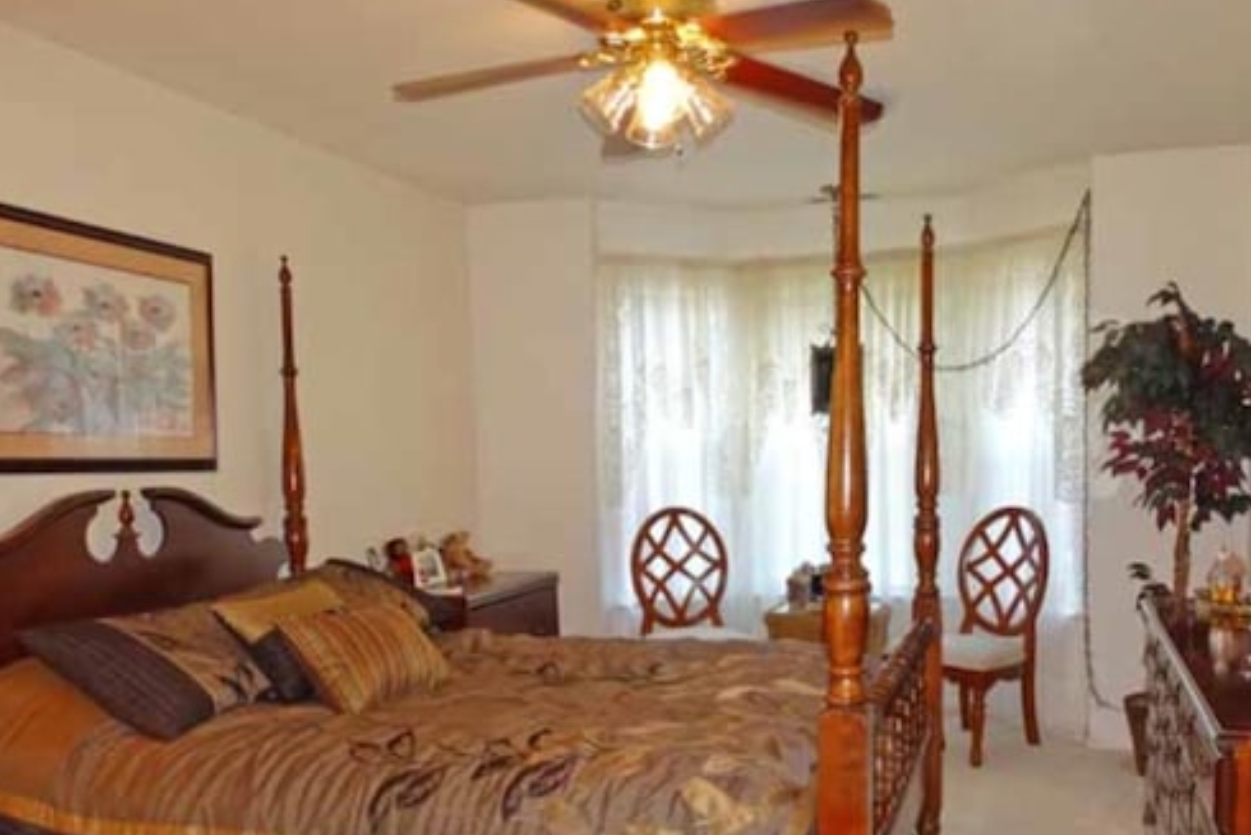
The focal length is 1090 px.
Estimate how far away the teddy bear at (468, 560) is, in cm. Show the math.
Edges: (463, 530), (463, 583)
Physical size ≈ 23.1 cm
Size in pixels = 583 − 530 = 53 px
Distance = focal length × physical size ÷ size in pixels = 1090 × 23.1 ÷ 53 = 475.1 cm
